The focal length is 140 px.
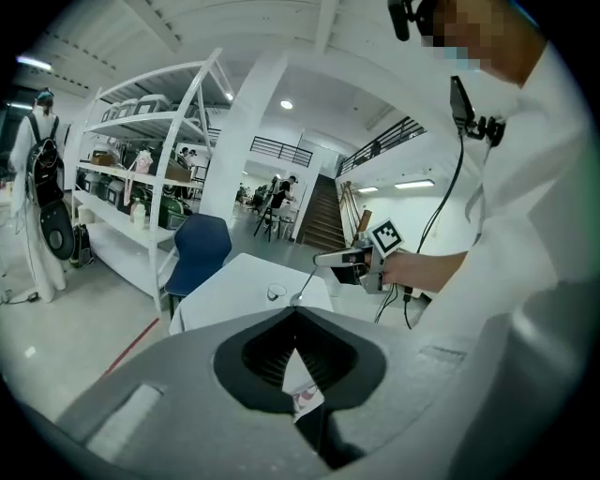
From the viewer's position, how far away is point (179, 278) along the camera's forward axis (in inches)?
30.97

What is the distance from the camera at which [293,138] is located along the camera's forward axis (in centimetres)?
599.6

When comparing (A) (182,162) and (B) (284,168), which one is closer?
(A) (182,162)

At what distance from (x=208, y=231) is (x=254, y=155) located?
20.282 ft

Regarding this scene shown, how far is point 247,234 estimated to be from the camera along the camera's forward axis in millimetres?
2843

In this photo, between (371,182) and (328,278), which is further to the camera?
(371,182)

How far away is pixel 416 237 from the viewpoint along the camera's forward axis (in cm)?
296.4

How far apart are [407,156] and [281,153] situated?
5.392 m

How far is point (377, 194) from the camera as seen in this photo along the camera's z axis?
4.943 meters

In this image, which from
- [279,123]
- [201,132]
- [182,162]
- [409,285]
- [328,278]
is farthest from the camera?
[279,123]

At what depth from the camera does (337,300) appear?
175.6 cm

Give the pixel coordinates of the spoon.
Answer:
(307, 282)

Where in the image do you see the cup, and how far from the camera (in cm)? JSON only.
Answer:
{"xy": [274, 293], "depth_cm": 55.0}

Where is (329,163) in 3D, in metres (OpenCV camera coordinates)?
(1.480, -3.687, 6.358)

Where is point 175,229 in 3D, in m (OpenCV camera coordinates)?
(-1.093, -0.087, 1.023)

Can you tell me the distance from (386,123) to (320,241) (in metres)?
5.901

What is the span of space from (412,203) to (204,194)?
15.080ft

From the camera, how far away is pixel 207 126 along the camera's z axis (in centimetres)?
89.6

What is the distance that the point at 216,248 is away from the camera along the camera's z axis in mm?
1043
